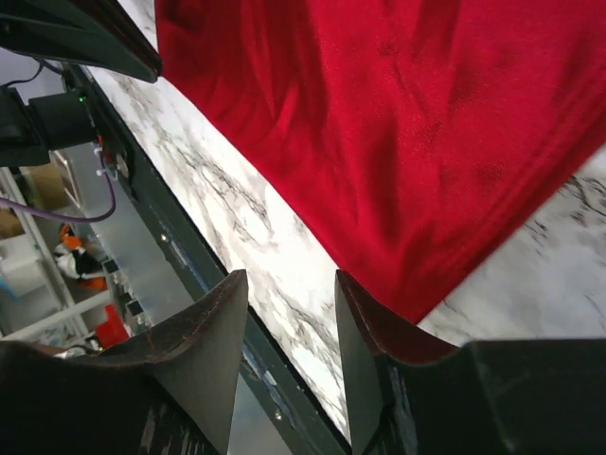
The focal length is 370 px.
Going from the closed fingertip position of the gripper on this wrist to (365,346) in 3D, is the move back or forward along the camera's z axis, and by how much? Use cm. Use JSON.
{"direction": "back", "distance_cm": 7.1}

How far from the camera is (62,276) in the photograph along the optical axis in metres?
1.974

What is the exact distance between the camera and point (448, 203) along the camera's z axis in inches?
5.44

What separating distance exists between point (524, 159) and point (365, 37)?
0.071 metres

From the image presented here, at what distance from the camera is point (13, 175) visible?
2192mm

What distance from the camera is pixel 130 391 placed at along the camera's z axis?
0.166ft

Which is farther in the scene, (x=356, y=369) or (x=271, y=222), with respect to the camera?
(x=271, y=222)

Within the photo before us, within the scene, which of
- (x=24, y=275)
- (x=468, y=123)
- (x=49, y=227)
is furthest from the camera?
(x=49, y=227)

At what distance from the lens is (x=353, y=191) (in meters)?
0.175

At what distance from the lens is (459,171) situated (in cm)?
13.0

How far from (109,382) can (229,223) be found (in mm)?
259

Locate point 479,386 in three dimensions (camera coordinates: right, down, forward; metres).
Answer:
(0.016, 0.015, 0.035)

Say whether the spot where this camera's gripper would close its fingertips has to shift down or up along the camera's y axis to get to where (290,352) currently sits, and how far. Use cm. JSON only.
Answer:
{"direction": "down", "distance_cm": 8.3}

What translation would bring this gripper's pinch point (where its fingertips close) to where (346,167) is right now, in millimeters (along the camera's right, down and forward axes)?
(25, -48, 22)

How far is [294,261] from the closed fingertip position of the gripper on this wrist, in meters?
0.097

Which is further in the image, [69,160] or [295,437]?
[69,160]

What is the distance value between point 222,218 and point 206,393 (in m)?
0.230

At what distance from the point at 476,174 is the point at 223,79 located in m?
0.156

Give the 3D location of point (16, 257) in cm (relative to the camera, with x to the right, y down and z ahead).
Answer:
(-150.7, 14.5, 191.4)

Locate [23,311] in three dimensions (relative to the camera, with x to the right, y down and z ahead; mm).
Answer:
(-1504, 436, 1956)

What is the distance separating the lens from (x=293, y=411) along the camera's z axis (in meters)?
0.360

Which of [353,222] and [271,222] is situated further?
[271,222]

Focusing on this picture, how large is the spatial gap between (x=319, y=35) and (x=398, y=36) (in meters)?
0.038

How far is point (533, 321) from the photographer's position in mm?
135

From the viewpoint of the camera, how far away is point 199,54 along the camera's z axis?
22.3 centimetres

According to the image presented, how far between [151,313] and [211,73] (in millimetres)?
629

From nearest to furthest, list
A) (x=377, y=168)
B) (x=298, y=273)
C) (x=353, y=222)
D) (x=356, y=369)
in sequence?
(x=356, y=369), (x=377, y=168), (x=353, y=222), (x=298, y=273)
